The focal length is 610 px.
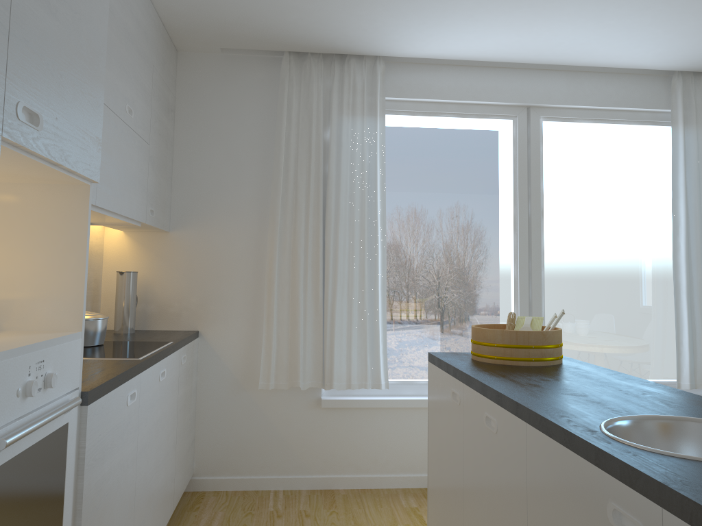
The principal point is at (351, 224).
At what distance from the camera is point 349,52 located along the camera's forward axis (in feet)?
12.5

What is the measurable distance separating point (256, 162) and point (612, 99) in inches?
95.4

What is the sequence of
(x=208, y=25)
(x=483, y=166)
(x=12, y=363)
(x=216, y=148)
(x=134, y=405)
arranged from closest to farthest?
(x=12, y=363) < (x=134, y=405) < (x=208, y=25) < (x=216, y=148) < (x=483, y=166)

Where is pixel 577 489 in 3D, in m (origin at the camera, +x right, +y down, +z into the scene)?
(0.49, 0.57, 1.32)

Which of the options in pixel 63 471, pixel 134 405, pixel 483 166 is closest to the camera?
pixel 63 471

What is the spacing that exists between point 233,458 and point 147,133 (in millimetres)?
1987

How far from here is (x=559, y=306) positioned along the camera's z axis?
4032mm

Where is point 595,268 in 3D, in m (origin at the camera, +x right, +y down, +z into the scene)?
(1.64, 0.30, 4.08)

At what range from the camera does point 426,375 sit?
391 cm

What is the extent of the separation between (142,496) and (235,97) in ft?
7.83

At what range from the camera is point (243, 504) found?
343 centimetres

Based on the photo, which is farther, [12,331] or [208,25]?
[208,25]

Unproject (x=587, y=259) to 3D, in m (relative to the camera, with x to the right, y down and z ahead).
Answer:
(1.59, 0.24, 4.08)

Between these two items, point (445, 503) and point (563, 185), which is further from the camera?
point (563, 185)

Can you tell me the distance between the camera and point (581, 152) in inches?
163

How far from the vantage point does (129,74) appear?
279 centimetres

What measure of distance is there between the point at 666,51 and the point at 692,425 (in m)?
2.93

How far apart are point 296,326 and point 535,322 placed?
1.50m

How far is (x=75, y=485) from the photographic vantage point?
170 centimetres

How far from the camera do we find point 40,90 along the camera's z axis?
1.36 meters

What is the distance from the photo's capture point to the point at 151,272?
3.72 metres

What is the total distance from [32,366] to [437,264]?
2.89m

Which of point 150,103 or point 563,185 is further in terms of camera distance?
point 563,185
